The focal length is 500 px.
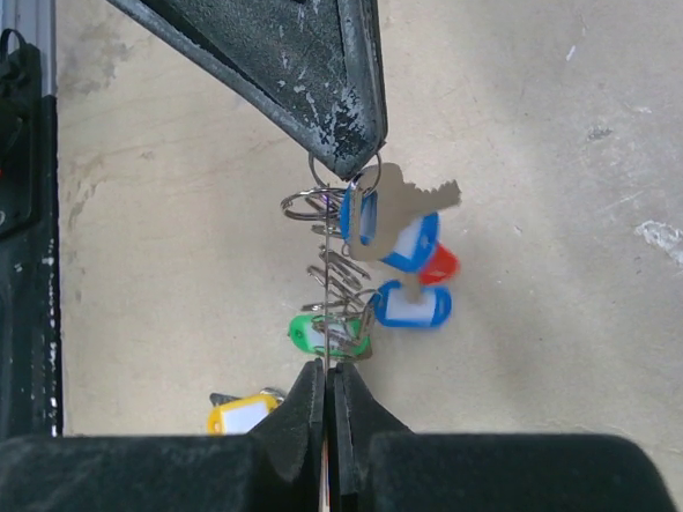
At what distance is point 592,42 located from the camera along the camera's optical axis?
0.903 ft

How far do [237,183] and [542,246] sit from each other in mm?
196

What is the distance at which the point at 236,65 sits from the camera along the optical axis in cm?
10.6

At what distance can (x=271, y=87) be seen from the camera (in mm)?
106

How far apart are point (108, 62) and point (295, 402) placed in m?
0.434

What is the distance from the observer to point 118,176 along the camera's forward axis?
38.6 centimetres

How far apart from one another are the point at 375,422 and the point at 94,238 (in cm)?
34.5

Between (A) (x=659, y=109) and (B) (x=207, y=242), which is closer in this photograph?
(A) (x=659, y=109)

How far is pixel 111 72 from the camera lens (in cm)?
43.2

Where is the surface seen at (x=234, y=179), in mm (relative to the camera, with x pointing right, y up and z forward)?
(-73, 51, 340)

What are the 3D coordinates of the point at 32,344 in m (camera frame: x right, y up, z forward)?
(-0.226, -0.065, 0.361)

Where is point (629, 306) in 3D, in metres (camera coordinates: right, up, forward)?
(0.131, -0.023, 0.228)

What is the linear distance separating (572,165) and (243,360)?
0.210m

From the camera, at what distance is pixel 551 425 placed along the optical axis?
224mm

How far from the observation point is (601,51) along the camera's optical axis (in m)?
0.272

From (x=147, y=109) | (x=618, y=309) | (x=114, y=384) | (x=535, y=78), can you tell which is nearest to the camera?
(x=618, y=309)

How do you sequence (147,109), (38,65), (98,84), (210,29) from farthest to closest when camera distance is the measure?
(38,65) > (98,84) > (147,109) > (210,29)

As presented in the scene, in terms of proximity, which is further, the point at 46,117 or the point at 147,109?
the point at 46,117

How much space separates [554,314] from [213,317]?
0.196m

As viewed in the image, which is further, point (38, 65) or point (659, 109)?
point (38, 65)

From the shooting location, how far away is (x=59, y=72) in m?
0.462

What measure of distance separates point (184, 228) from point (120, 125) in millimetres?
126

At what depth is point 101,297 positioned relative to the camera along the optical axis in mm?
354
